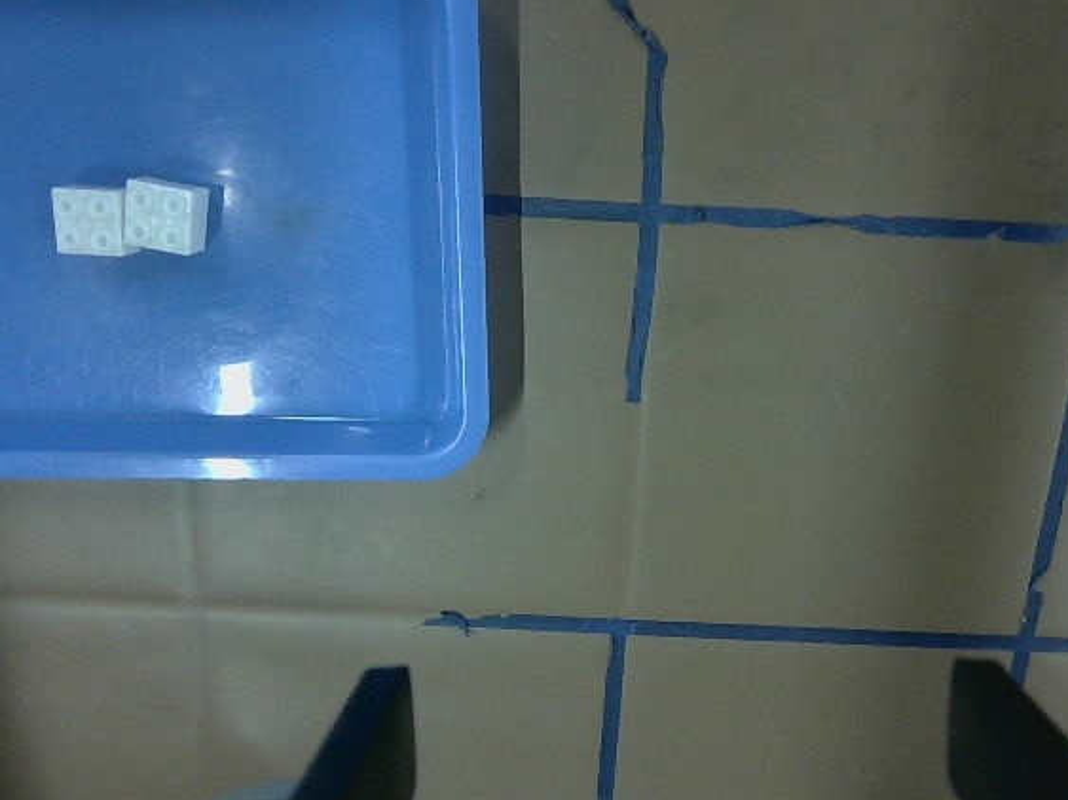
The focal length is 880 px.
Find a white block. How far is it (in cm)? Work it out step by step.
Position in the image: (165, 213)
Edge pixels: (160, 249), (171, 183)
Size in pixels = sqrt((171 - 160)**2 + (249 - 183)**2) = 67 px
Real size ~ 3.3 cm
Depth = focal length * real size / size in pixels = 880 * 3.3 / 67 = 43.3 cm
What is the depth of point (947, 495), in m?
0.490
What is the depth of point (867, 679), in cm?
52.1
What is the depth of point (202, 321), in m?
0.459
